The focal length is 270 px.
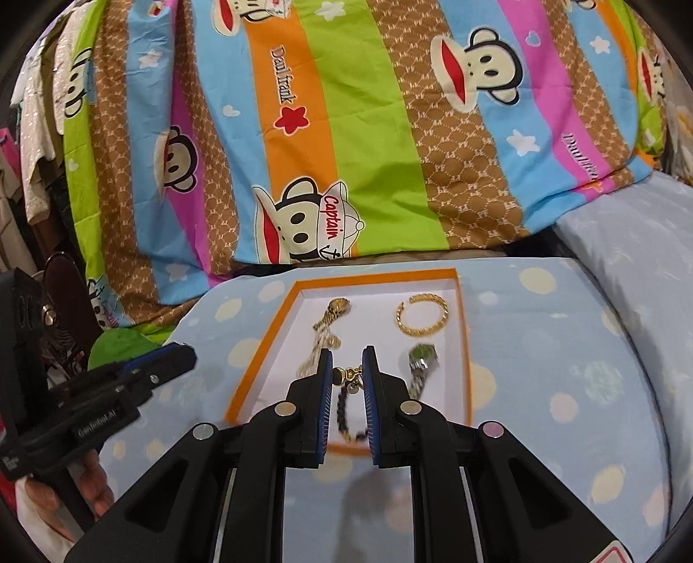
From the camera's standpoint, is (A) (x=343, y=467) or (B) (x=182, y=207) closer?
(A) (x=343, y=467)

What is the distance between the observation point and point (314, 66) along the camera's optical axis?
15.41 inches

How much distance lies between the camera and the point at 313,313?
0.338 metres

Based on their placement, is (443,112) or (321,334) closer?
(321,334)

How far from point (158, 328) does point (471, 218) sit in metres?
0.714

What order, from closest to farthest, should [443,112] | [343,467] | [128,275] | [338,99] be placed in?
[343,467], [443,112], [338,99], [128,275]

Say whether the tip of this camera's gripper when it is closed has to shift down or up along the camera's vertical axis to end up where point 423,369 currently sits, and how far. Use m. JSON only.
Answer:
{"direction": "down", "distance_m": 0.030}

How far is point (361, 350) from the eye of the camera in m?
0.274

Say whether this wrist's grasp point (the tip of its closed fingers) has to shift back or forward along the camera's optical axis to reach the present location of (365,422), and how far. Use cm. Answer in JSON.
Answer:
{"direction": "forward", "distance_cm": 7.9}

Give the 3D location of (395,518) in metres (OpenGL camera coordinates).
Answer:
(0.033, -0.160, -0.137)

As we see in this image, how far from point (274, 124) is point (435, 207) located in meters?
0.342

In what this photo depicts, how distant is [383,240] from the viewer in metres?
0.446

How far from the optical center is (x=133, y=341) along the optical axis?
46.8 centimetres

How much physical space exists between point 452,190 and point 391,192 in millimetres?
106

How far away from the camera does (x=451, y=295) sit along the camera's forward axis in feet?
0.953

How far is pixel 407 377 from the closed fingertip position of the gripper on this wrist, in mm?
124

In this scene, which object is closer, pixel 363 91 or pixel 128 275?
pixel 363 91

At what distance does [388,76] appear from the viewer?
38.3cm

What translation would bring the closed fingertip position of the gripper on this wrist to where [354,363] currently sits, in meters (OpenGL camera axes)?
(0.006, -0.036, -0.134)

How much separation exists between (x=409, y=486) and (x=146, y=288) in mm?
663

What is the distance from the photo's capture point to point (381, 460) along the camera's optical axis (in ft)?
0.202

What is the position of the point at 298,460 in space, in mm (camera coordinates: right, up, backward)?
(-13, -45, -61)

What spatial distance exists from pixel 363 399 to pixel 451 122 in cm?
46.1

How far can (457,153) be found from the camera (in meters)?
0.378

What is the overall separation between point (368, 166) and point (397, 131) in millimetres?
84

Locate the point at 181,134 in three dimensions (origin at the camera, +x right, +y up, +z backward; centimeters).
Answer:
(-43.0, 40.6, -50.5)

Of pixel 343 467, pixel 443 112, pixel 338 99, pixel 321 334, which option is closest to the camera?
pixel 343 467
